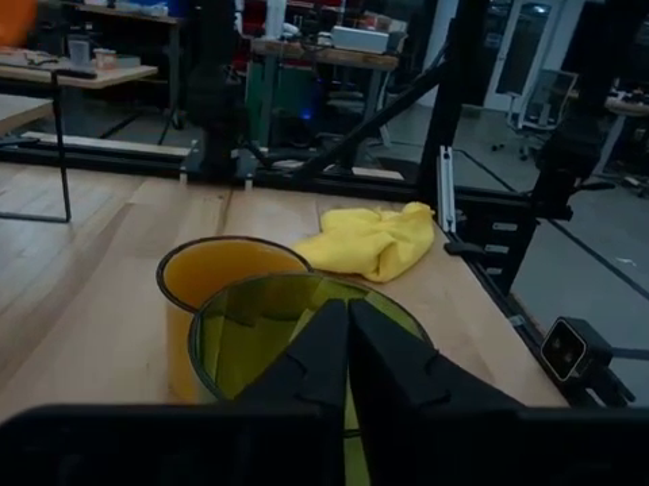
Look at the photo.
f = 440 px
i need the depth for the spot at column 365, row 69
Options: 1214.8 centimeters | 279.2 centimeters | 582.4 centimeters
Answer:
279.2 centimeters
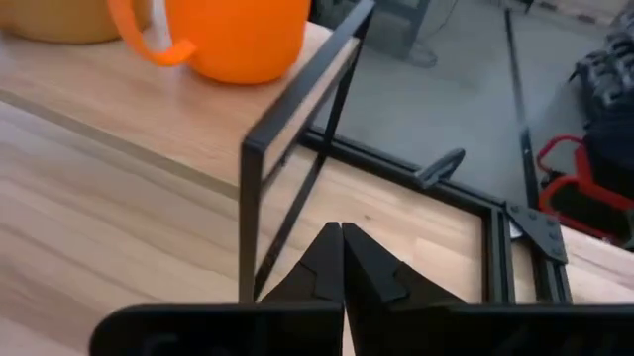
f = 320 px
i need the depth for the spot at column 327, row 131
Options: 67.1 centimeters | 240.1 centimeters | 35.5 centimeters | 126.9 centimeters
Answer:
35.5 centimeters
